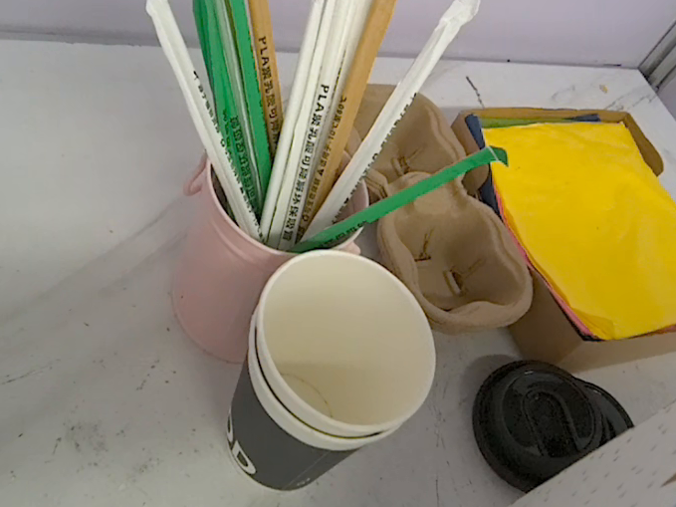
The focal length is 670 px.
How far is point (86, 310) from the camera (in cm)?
41.7
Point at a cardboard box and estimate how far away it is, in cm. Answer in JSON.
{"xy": [544, 330], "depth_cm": 48.6}
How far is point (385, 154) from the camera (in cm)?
56.7
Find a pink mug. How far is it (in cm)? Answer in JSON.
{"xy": [225, 268], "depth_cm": 36.6}
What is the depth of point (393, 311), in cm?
34.2
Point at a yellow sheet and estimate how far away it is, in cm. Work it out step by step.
Pixel: (609, 238)
Opposite edges: (530, 125), (669, 326)
Apparent span = √((669 - 530)² + (326 - 125)²) = 244 px
Real span ≈ 19.0 cm
Distance from the camera = focal length × real span / apparent span = 670 × 19.0 / 244 = 52.2 cm
